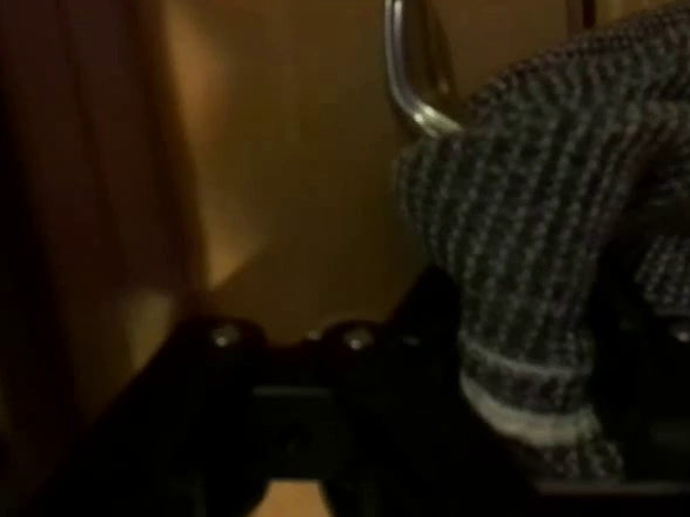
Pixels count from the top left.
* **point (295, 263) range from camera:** 14.4 cm.
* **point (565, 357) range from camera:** 14.0 cm.
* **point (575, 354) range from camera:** 14.0 cm.
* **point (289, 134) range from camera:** 14.0 cm.
